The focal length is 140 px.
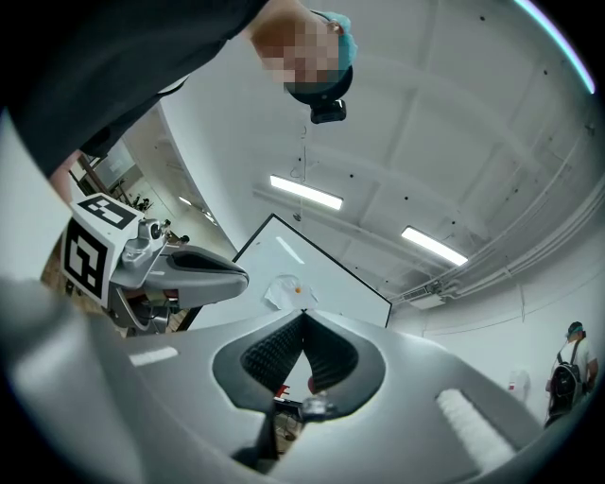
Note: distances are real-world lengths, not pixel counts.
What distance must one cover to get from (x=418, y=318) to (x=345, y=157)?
4.471m

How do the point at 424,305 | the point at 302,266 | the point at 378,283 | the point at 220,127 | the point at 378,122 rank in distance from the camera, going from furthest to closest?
the point at 378,283, the point at 424,305, the point at 220,127, the point at 378,122, the point at 302,266

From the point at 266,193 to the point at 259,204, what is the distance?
24.67 inches

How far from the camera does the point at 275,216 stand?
884mm

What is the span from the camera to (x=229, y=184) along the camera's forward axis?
319.1 centimetres

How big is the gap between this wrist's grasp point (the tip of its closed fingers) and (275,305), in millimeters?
675

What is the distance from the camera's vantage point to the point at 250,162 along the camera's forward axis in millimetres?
2964

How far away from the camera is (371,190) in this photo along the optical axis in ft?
8.056

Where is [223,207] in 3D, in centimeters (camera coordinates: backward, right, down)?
(-342.5, -213.8, -83.2)

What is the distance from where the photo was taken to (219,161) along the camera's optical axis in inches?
100.73

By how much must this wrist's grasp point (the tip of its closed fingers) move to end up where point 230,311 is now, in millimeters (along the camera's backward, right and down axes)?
(-495, -353, 299)

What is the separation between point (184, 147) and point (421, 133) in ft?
11.592

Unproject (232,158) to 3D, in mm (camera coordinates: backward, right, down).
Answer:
(-2790, -1649, -1839)

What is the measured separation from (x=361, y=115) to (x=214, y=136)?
2593 mm

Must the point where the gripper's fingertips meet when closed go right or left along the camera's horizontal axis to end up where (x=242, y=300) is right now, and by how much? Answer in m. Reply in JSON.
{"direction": "left", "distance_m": 0.301}

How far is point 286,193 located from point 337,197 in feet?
5.328

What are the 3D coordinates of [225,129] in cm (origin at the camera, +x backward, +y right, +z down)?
(-218.9, -156.4, -217.8)

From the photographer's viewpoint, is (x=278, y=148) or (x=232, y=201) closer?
(x=278, y=148)

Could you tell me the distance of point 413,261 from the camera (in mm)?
2872

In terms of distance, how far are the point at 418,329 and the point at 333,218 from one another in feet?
12.347

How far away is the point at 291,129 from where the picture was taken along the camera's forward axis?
2.045 m

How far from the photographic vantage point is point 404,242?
2.819 metres

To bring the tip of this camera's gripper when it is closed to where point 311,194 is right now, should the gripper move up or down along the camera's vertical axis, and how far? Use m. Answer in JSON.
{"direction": "up", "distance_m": 0.734}

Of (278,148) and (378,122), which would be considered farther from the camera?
(278,148)

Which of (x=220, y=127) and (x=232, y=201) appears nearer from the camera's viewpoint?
(x=220, y=127)

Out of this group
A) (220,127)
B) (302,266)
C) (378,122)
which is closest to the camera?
(302,266)

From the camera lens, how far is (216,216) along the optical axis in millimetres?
3352
